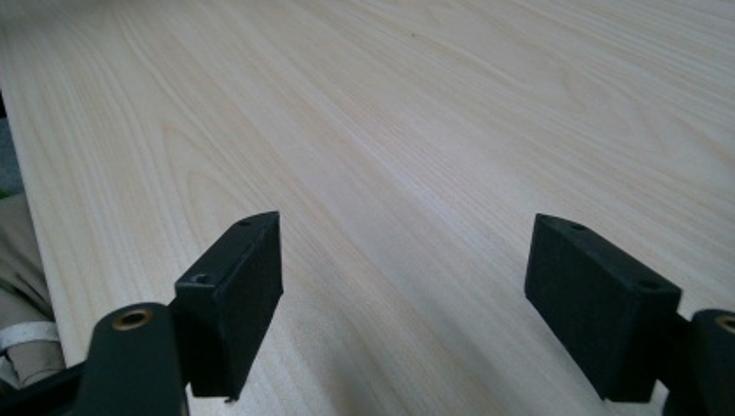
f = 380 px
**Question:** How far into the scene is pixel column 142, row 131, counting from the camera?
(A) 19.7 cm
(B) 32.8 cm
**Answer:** A

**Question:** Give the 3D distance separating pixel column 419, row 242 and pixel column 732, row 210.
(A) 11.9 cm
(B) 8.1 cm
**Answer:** A

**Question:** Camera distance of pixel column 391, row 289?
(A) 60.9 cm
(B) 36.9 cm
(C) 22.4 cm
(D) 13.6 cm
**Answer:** D

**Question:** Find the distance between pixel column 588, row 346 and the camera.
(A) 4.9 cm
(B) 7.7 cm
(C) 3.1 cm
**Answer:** B

